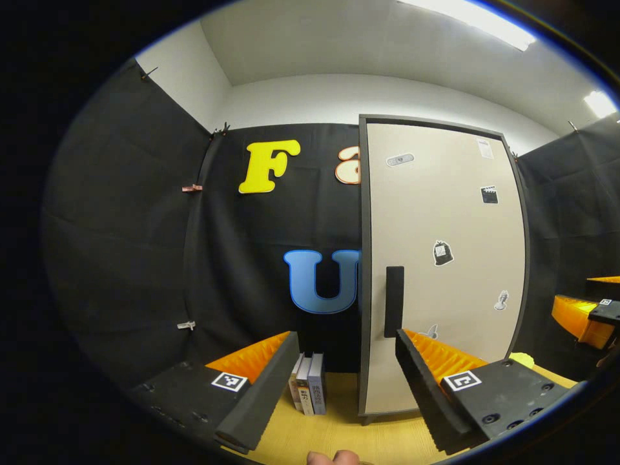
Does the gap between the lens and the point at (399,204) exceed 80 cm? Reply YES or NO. NO.
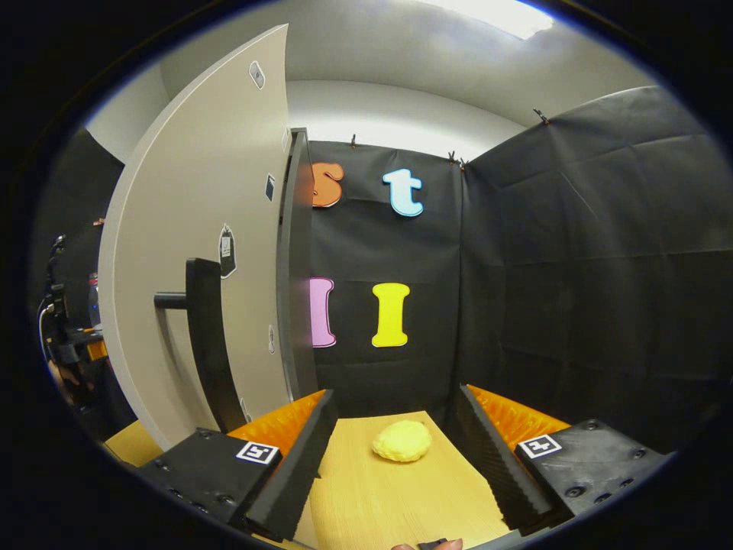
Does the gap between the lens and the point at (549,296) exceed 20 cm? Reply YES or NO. YES.
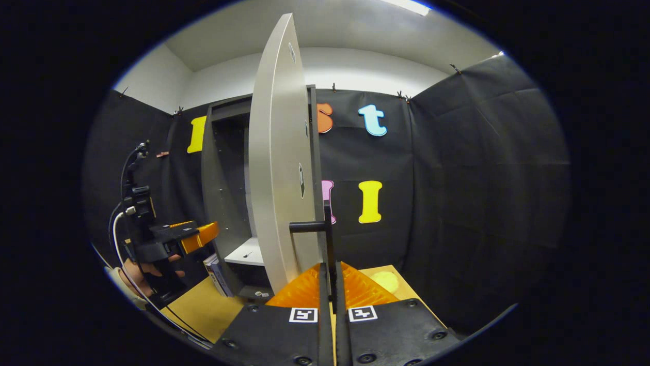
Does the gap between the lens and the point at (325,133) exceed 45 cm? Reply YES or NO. YES.
